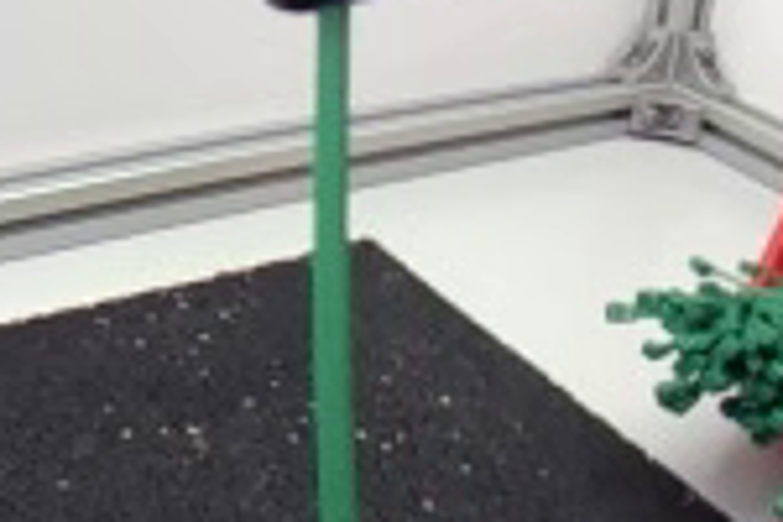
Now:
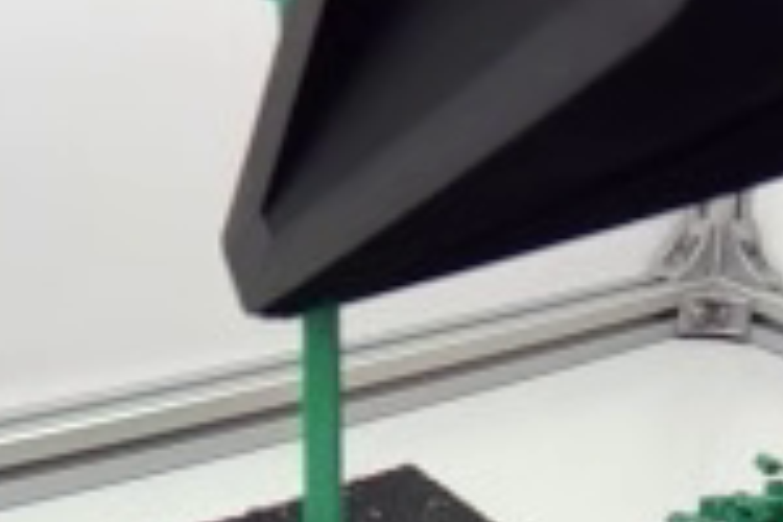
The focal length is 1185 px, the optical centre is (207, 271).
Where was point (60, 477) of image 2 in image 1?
[42, 236]
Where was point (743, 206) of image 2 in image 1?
[700, 10]
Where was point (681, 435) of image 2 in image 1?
[625, 230]
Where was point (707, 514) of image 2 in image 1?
[643, 306]
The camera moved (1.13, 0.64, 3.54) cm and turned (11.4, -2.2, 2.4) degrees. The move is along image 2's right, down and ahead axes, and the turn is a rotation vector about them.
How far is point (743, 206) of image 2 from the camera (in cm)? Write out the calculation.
Match in image 1: (700, 10)
Lens distortion: too large to triangulate
Estimated depth ≈ 83.5 cm
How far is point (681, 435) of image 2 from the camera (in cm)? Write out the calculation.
Match in image 1: (625, 230)
Lens distortion: too large to triangulate
Estimated depth ≈ 67.3 cm
